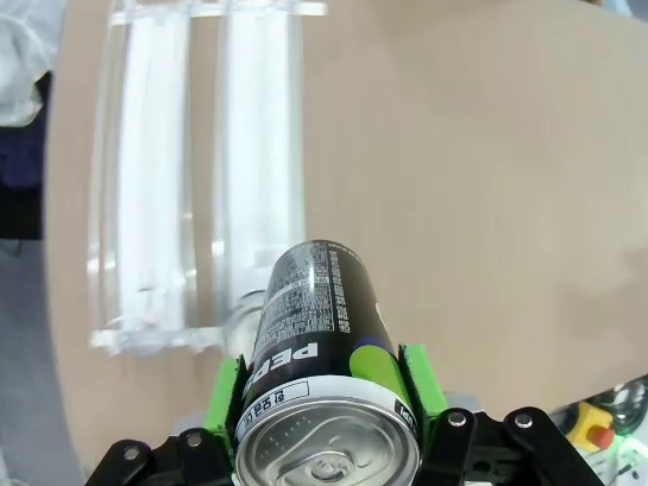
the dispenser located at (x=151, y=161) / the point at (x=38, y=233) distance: 67 cm.
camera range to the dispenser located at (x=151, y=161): 42 cm.
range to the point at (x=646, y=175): 52 cm.
